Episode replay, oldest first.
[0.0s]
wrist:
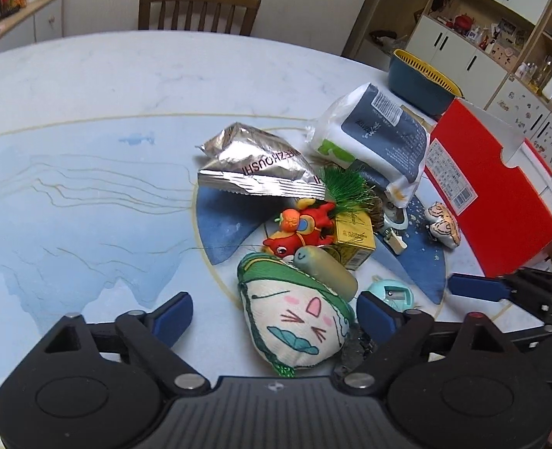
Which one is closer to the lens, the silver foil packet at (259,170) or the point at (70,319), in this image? Should be the point at (70,319).
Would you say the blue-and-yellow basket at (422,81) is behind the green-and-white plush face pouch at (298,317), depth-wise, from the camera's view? Yes.
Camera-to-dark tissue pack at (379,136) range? Its depth is about 0.230 m.
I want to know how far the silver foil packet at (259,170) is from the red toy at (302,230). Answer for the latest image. Approximately 0.051 m.
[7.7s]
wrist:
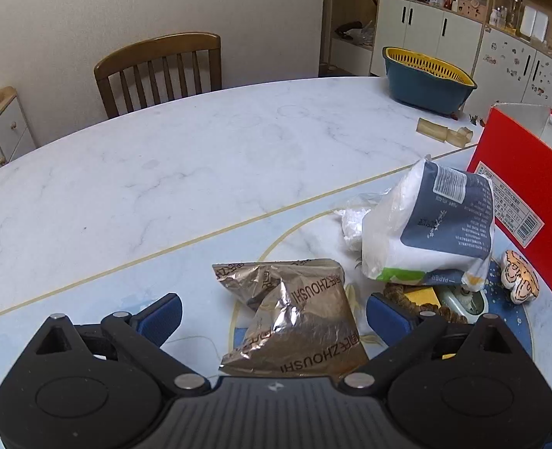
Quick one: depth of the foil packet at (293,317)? Depth: 0.129 m.
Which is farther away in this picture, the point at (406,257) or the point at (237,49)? My answer is the point at (237,49).
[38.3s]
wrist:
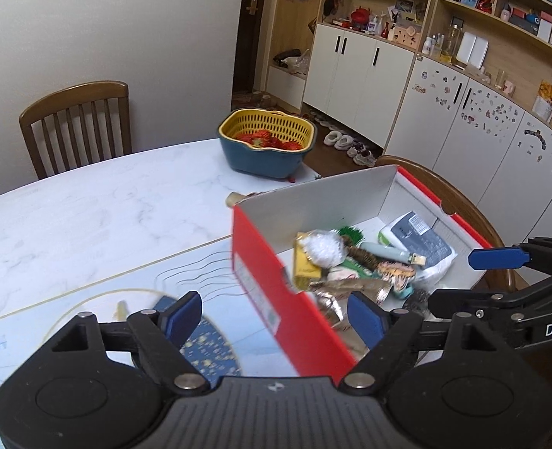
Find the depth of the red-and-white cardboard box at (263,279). The depth is 0.284 m.
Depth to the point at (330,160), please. It's about 2.187 m away.
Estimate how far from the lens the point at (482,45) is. Around 1.318 m.
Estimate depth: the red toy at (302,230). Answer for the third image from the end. The red toy at (302,230) sits about 0.197 m away.
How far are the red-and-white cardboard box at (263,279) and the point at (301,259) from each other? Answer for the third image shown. About 0.083 m.
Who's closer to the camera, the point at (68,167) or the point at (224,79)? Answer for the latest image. the point at (68,167)
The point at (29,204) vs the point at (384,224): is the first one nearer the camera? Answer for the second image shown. No.
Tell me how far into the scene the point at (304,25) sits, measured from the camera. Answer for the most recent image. Estimated at 2.545 m.
